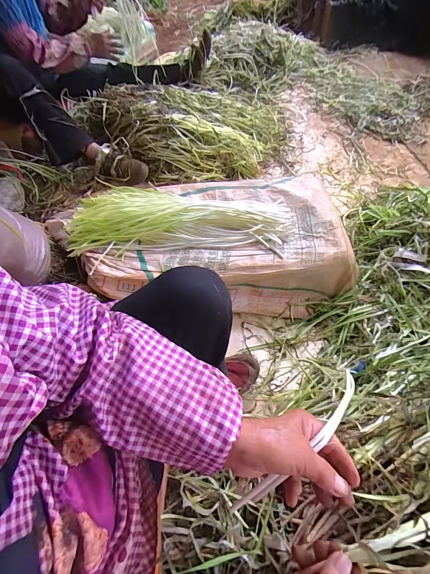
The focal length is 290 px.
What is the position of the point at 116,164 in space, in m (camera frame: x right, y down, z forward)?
(-0.362, -0.449, 1.057)

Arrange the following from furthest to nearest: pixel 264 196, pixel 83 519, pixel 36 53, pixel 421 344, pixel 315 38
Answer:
pixel 315 38 > pixel 36 53 > pixel 264 196 > pixel 421 344 > pixel 83 519

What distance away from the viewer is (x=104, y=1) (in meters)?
1.448

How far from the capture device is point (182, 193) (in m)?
0.877

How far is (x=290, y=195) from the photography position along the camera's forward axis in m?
0.828

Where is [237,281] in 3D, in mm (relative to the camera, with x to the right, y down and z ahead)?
(55, -15, 717)

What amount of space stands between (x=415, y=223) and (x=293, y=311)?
16.98 inches

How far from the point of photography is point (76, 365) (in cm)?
26.3

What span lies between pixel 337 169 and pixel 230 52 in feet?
3.164

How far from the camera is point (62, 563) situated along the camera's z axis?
23.7cm

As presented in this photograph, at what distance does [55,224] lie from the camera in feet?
2.818

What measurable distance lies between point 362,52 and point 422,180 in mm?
1190

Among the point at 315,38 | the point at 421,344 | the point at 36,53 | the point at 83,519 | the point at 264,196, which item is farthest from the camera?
the point at 315,38

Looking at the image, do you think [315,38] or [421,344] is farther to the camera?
[315,38]

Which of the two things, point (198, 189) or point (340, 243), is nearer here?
point (340, 243)

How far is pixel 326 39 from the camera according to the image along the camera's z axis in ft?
5.823

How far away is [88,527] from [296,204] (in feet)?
2.591

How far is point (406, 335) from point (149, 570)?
69.8cm

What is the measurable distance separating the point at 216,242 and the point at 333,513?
0.579 m

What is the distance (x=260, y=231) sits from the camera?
2.433 ft

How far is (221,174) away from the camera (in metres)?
1.070

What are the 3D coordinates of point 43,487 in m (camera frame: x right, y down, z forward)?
(-0.153, 0.178, 0.256)

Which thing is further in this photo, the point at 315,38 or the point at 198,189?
the point at 315,38
